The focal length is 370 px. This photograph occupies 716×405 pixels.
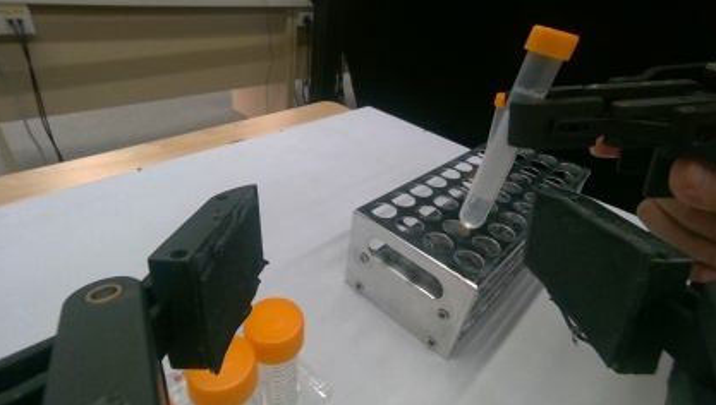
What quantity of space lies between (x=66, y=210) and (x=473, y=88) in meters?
1.090

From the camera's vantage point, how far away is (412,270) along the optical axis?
0.877ft

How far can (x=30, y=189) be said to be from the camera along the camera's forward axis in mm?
394

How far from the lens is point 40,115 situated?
1.238 meters

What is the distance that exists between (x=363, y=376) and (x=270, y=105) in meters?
1.782

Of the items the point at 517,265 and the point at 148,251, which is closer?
the point at 517,265

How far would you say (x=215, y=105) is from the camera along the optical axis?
95.29 inches

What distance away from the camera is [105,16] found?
1265 millimetres

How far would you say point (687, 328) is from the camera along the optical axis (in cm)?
6.0

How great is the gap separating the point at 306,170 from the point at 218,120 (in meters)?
1.976

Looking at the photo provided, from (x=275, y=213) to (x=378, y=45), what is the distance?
3.963 feet

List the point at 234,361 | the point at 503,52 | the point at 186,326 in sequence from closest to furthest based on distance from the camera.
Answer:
the point at 186,326
the point at 234,361
the point at 503,52

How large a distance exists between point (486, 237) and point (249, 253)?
0.685ft

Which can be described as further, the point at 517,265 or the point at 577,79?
the point at 577,79

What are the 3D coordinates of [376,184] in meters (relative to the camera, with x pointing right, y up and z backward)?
(0.023, 0.022, -0.450)

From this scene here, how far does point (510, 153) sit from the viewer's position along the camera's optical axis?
0.632 feet

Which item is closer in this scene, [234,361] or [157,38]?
[234,361]

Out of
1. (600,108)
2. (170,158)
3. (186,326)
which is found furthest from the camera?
(170,158)

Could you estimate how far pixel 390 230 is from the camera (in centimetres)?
25.5

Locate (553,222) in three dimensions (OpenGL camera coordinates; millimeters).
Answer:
(47, -5, -90)

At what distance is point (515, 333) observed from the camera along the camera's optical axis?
0.283 metres

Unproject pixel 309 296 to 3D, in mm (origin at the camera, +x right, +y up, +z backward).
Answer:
(-38, -74, -295)
